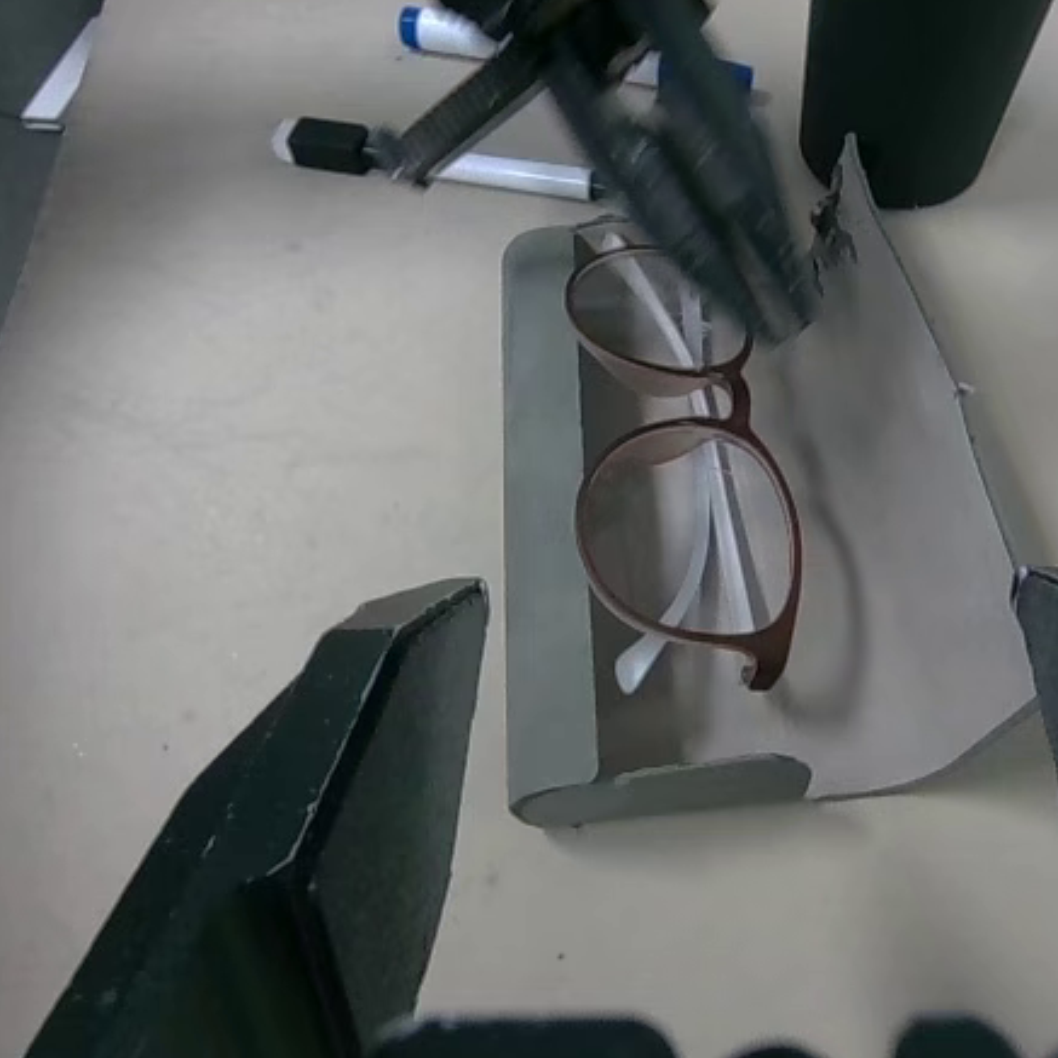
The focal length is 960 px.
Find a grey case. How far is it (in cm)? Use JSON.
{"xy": [846, 579], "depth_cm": 21.2}
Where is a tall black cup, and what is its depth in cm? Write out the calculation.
Location: (930, 47)
Edge pixels: (808, 53), (1022, 70)
Size in the image = sqrt((1022 - 808)^2 + (70 - 53)^2) = 215 px
Actual size ≈ 5.7 cm
Depth = focal length * actual size / size in the image = 960 * 5.7 / 215 = 25.5 cm
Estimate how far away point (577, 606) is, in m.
0.179
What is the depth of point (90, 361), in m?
0.256
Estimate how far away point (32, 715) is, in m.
0.201
